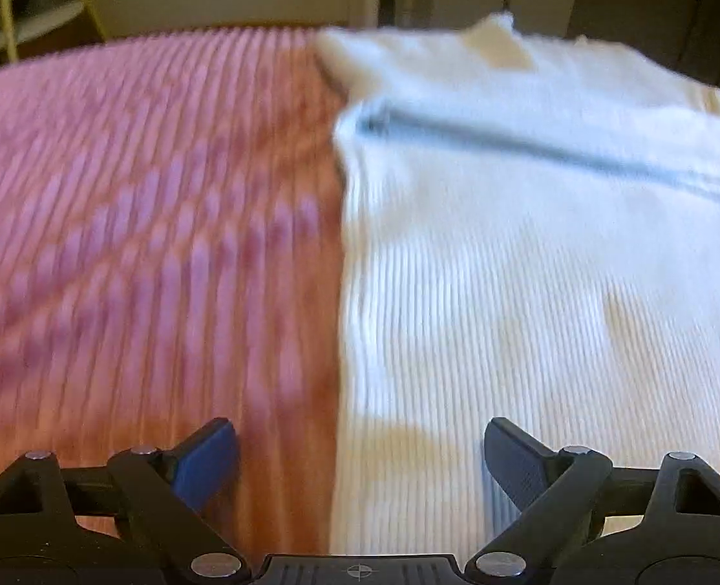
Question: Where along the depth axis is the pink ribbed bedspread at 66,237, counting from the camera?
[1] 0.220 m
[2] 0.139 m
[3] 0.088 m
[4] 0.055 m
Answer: 1

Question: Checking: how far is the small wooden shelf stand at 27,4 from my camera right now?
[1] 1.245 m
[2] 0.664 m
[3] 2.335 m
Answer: 1

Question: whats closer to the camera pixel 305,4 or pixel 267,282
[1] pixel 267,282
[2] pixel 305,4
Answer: 1

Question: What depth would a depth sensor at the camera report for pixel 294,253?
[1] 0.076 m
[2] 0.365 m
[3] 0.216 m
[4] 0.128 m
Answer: 3

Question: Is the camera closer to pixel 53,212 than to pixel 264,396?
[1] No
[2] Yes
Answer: 1

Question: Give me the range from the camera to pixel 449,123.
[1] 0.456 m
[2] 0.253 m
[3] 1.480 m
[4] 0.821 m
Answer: 2

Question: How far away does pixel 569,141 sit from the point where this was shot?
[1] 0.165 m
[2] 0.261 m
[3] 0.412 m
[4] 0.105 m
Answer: 2

